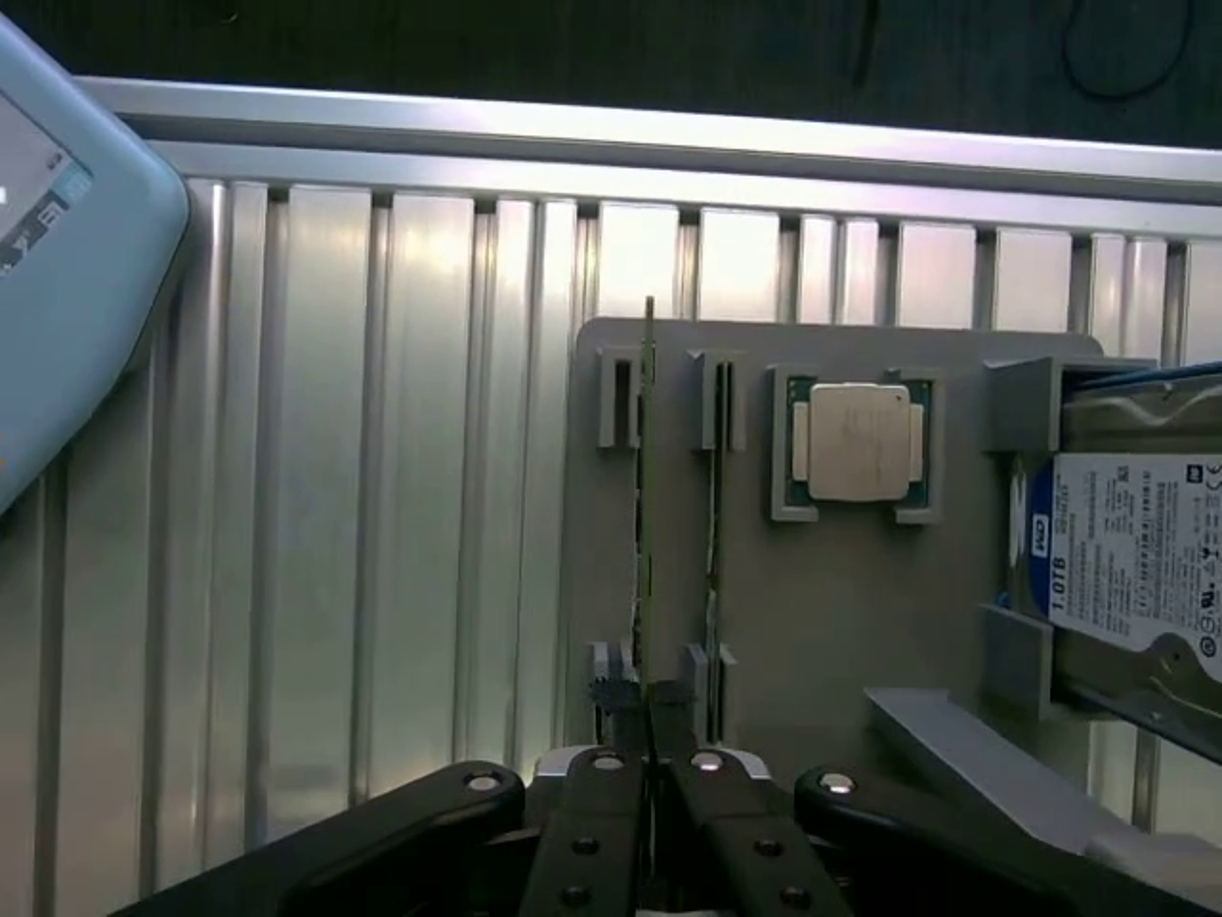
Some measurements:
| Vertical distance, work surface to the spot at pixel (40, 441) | 1.3 inches |
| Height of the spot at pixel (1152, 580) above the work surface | 3.4 inches |
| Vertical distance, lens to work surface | 11.6 inches |
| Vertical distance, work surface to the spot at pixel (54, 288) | 1.4 inches |
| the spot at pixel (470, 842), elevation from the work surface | 7.9 inches |
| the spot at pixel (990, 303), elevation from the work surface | 0.0 inches |
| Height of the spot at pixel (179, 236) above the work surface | 1.1 inches |
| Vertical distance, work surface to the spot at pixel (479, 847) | 7.9 inches |
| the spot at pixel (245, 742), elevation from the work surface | 0.0 inches |
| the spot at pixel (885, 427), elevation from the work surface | 0.9 inches |
